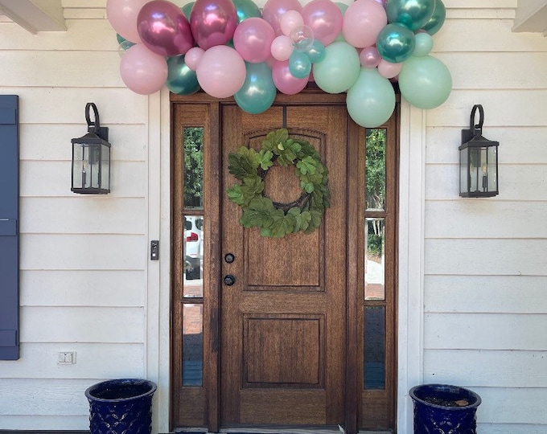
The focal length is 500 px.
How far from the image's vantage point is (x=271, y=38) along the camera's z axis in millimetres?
2281

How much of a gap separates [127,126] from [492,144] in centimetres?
186

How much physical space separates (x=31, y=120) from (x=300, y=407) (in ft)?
6.98

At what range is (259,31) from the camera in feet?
7.33

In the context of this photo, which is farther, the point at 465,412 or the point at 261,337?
the point at 261,337

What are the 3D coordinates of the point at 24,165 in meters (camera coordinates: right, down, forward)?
(-1.33, -0.27, 2.66)

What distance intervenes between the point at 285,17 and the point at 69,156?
4.41ft

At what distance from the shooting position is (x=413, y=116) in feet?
8.58

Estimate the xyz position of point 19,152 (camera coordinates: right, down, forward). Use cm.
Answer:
(-135, -34, 265)

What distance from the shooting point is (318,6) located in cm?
228

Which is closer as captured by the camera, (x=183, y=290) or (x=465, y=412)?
(x=465, y=412)

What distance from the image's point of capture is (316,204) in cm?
267

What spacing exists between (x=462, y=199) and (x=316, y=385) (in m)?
1.28

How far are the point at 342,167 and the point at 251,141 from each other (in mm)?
519

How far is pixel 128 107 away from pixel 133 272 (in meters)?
0.88

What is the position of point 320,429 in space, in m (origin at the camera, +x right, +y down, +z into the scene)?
(0.26, 1.16, 2.72)

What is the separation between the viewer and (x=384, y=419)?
2715mm

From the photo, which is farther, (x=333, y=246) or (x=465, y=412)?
(x=333, y=246)

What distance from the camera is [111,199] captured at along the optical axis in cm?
265

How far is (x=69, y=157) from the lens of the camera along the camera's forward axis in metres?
2.66

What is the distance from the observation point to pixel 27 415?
8.79ft
